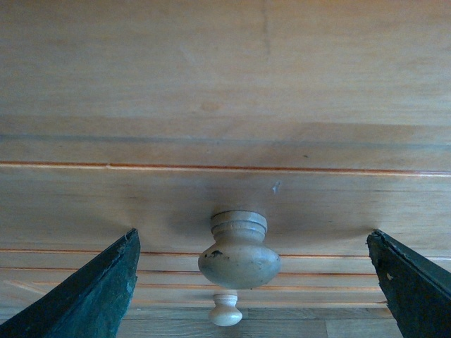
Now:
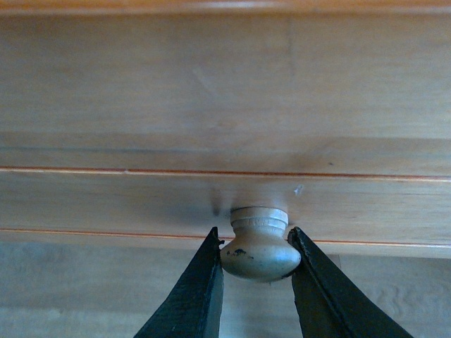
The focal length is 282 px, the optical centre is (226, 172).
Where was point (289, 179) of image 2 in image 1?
moved
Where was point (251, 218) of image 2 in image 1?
moved
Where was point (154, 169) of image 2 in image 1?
moved
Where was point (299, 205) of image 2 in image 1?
moved
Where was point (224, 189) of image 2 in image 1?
moved
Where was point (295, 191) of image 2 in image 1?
moved
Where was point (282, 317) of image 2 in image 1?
out of view
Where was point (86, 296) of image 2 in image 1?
out of view
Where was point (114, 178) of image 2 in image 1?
moved
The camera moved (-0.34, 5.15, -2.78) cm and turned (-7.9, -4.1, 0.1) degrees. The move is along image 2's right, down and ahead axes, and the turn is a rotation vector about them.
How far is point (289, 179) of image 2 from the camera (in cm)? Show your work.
Match in image 1: it moved, so can't triangulate
Depth by eye ≈ 6.2 cm
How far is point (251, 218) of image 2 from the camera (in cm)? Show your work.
Match in image 1: it moved, so can't triangulate
Depth by eye ≈ 7.8 cm
